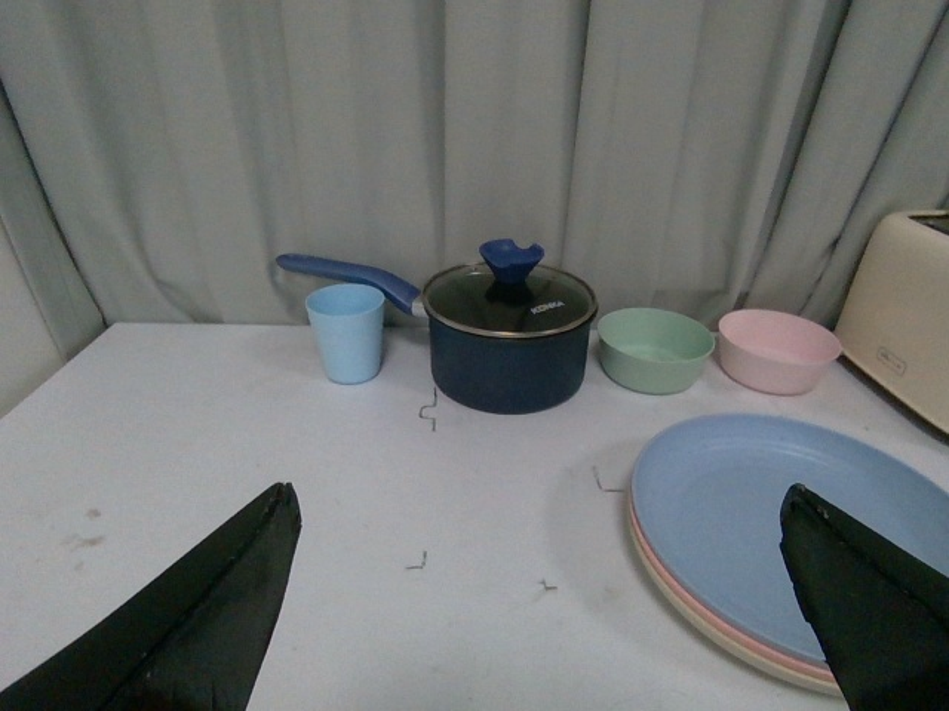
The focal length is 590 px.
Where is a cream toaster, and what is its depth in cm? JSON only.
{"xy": [894, 317], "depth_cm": 58.8}
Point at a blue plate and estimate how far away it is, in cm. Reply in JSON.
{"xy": [709, 482], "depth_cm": 46.9}
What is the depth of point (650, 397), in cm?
59.4
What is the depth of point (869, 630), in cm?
8.0
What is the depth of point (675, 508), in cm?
44.3
